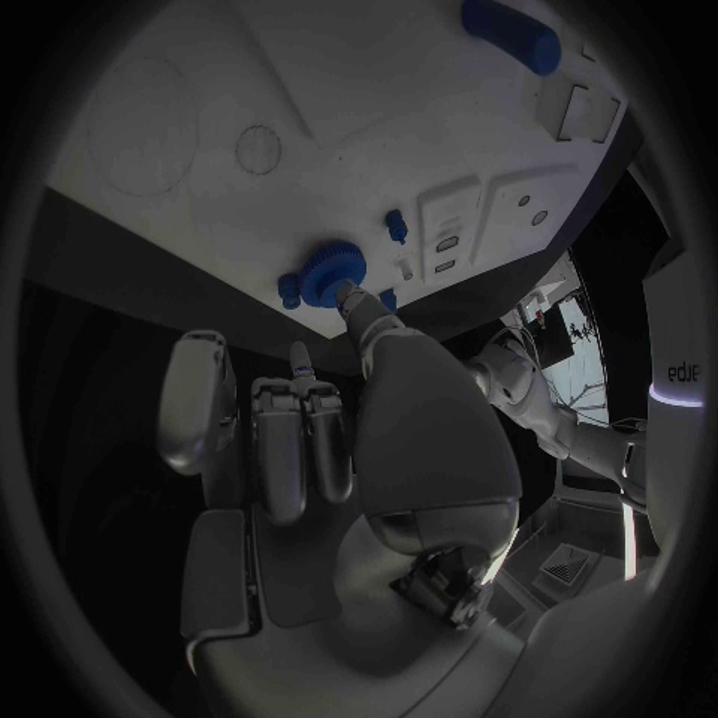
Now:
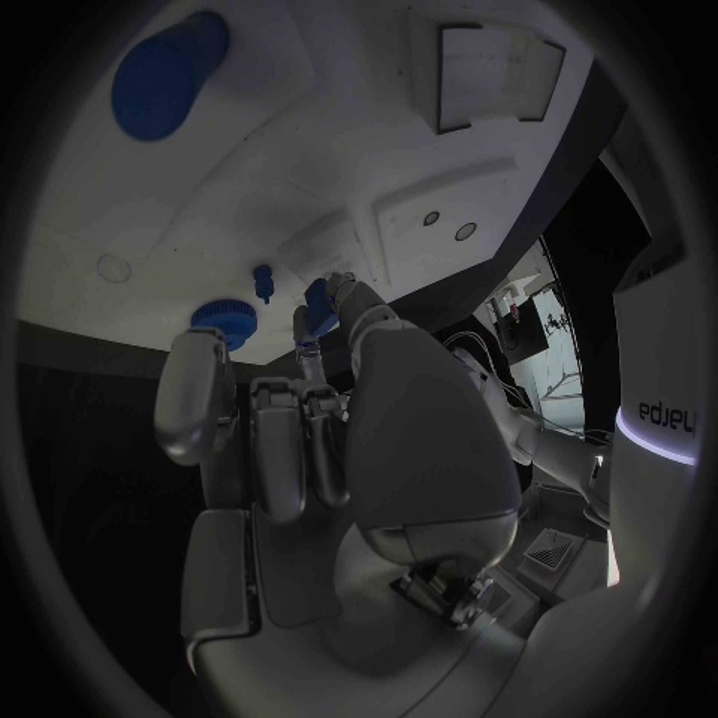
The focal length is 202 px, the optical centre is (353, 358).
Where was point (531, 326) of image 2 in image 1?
[556, 334]
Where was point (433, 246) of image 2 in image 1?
[516, 227]
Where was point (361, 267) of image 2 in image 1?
[468, 232]
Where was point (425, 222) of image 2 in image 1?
[520, 202]
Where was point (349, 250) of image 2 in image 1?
[467, 214]
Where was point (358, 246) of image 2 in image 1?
[474, 212]
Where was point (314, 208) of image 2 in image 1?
[460, 167]
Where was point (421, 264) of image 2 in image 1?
[501, 243]
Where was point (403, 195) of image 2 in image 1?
[513, 176]
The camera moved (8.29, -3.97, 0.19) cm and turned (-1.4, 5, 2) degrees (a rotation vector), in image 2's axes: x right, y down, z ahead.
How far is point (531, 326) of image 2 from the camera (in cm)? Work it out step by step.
In image 1: (556, 334)
Lens distortion: too large to triangulate
Depth: about 118.6 cm
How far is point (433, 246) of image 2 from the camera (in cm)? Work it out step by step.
In image 1: (516, 227)
Lens distortion: too large to triangulate
Depth: about 16.6 cm
